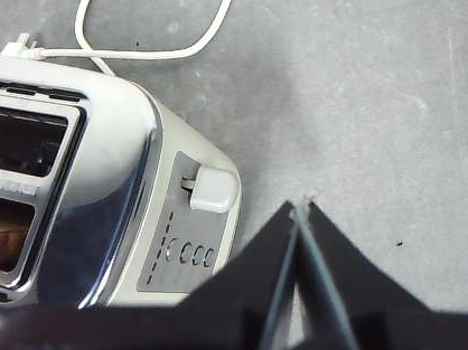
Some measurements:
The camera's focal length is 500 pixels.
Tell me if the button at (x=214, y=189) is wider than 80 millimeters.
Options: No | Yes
No
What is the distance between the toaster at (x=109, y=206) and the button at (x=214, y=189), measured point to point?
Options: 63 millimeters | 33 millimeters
63 millimeters
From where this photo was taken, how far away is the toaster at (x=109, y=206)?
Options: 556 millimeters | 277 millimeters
277 millimeters
